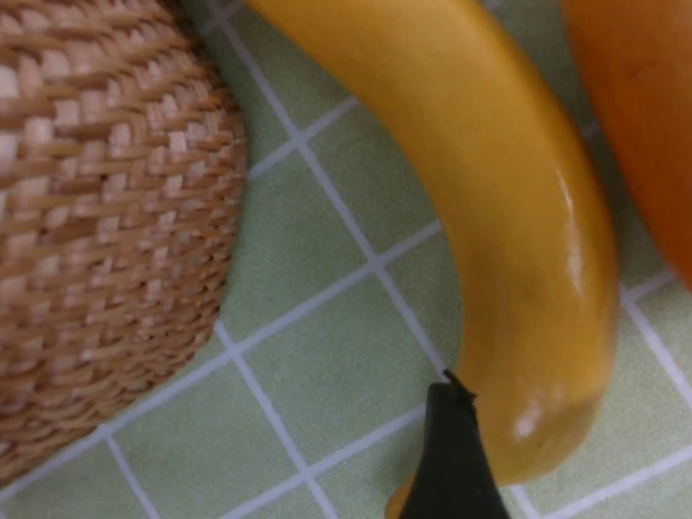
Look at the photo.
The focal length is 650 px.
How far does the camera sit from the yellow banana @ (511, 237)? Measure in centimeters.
13.1
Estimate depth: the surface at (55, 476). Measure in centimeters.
19.2
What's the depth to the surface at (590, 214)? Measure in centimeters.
12.8
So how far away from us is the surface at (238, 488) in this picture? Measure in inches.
7.1
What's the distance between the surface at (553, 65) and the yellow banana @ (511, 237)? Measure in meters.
0.054
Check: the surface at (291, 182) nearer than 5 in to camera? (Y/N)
N
